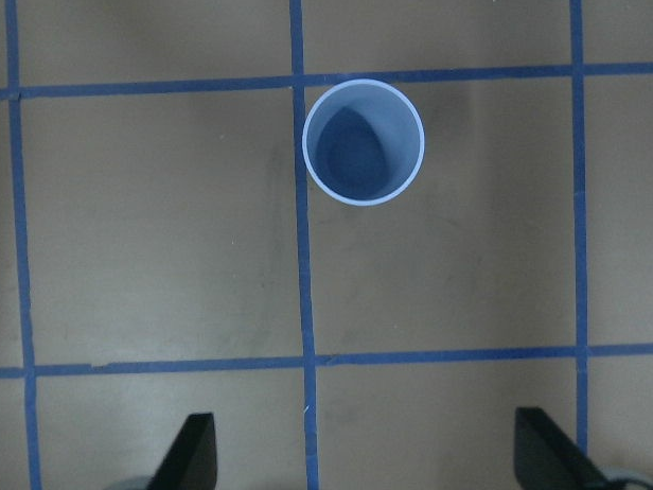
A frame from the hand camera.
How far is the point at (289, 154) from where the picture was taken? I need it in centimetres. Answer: Roughly 41.9cm.
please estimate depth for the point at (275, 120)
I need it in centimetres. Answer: Roughly 41.7cm.
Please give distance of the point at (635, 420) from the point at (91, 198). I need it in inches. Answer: Roughly 20.1in.
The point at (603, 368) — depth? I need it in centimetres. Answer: Roughly 42.8cm.
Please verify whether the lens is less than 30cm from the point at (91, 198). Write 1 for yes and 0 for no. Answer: 0
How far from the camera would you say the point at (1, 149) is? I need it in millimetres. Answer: Roughly 420mm.
